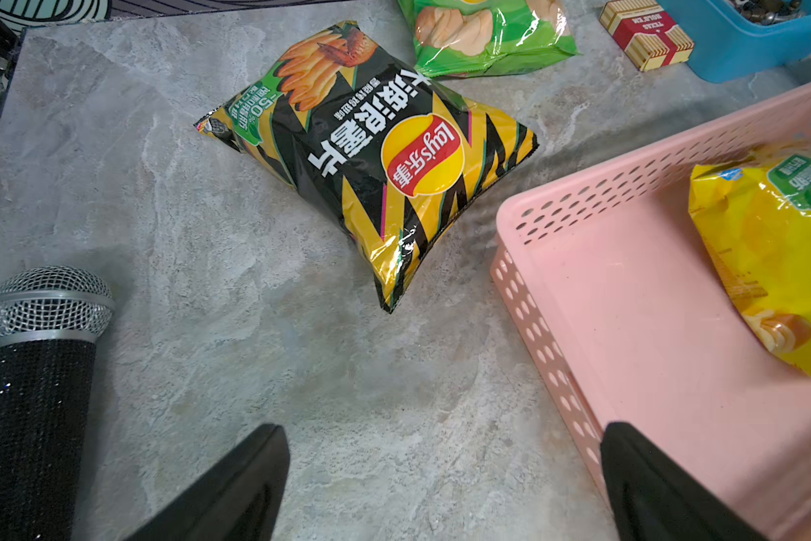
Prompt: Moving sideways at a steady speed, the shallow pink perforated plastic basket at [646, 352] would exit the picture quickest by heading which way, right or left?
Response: Right.

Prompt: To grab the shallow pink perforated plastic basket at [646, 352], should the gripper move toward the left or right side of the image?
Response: Right.

